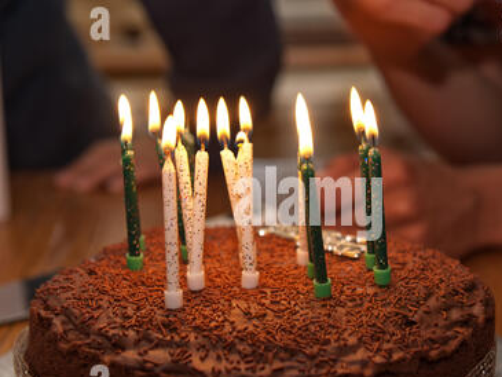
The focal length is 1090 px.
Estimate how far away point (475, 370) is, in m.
0.512
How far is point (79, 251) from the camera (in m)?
0.761
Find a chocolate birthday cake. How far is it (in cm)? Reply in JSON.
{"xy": [264, 332], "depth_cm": 49.3}
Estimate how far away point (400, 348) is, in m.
0.487
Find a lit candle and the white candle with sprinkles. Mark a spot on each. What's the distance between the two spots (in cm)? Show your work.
Lit candle: pixel (311, 201), depth: about 49.2 cm
White candle with sprinkles: pixel (171, 219), depth: about 50.8 cm
Gap across the image: about 6.6 cm
Depth gap = 50.8 - 49.2 = 1.6 cm
Total distance = sqrt(gap across the image^2 + depth gap^2) = sqrt(6.6^2 + 1.6^2) = 6.8 cm
